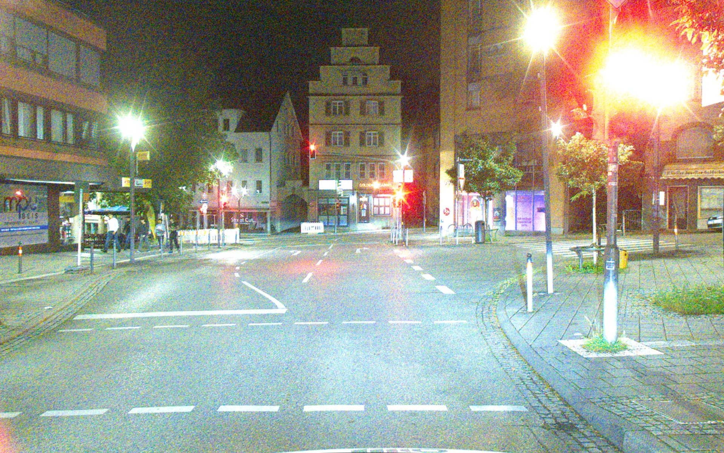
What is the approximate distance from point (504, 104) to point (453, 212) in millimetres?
7643

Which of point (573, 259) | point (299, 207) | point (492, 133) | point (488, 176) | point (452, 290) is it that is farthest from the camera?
point (299, 207)

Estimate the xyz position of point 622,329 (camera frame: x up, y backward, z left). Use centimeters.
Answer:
(-118, -708, -296)

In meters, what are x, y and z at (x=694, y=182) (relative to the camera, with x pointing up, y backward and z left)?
(2.05, -32.36, -17.35)

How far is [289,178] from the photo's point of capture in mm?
66857

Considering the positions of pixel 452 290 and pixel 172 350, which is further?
pixel 452 290

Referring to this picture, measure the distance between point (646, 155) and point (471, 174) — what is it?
404 inches

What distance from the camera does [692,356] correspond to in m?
6.51

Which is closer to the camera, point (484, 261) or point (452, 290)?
point (452, 290)

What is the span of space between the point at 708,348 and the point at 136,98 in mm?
32539

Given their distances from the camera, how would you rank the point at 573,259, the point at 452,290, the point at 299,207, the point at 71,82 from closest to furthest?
1. the point at 452,290
2. the point at 573,259
3. the point at 71,82
4. the point at 299,207

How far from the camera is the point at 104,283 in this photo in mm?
16394

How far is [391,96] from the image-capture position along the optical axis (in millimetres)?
61761

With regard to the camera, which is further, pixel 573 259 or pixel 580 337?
pixel 573 259

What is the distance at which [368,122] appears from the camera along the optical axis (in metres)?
62.2

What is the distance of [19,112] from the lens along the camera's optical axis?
2460 cm

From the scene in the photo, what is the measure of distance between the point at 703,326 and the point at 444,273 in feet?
30.1

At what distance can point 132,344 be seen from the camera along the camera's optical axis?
780cm

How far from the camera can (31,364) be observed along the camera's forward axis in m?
6.90

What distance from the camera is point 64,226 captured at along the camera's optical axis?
28.2 metres

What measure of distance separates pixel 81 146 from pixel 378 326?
959 inches

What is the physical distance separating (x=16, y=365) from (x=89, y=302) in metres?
5.72

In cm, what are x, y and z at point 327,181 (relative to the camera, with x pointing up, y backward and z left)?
(400, -6244, 420)
